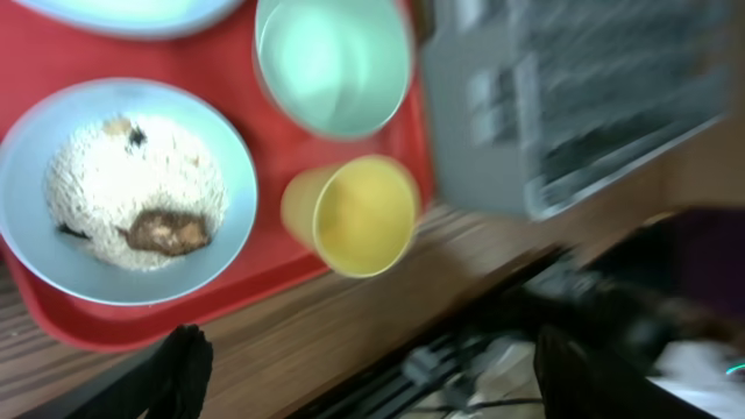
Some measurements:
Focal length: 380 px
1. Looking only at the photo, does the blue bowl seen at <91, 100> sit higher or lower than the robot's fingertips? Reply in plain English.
In the photo, the blue bowl seen at <91, 100> appears higher than the robot's fingertips.
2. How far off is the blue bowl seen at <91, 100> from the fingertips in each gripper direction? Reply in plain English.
Relative to the jaws and in their own frame, the blue bowl seen at <91, 100> is 6.0 in left, 1.4 in up and 5.4 in forward.
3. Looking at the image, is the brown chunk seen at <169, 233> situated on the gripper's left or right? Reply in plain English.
Relative to my fingers, the brown chunk seen at <169, 233> is on my left.
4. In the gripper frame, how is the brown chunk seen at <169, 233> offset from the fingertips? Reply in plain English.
The fingertips will meet the brown chunk seen at <169, 233> after a gripper-frame move of 4.9 in left, 1.6 in down and 5.1 in forward.
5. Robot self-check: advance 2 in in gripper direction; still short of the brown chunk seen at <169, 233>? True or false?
True.
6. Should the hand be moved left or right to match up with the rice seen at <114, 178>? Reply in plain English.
With respect to the fingers, the rice seen at <114, 178> is located on the left.
